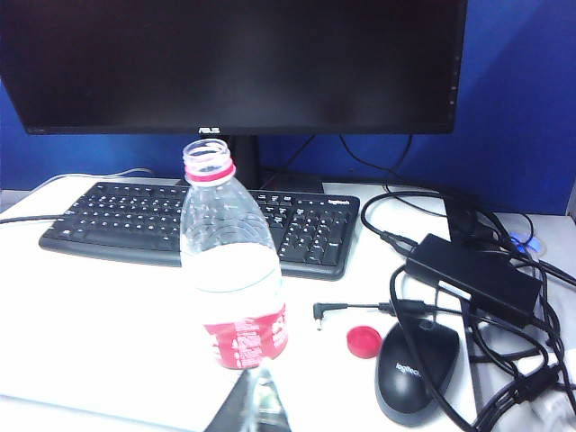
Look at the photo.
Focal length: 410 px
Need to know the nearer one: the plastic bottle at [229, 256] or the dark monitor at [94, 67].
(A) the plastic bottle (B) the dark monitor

(A)

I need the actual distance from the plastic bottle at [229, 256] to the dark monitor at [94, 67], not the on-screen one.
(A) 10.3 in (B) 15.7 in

(B)

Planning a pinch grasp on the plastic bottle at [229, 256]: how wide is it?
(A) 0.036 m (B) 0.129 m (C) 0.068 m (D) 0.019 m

(C)

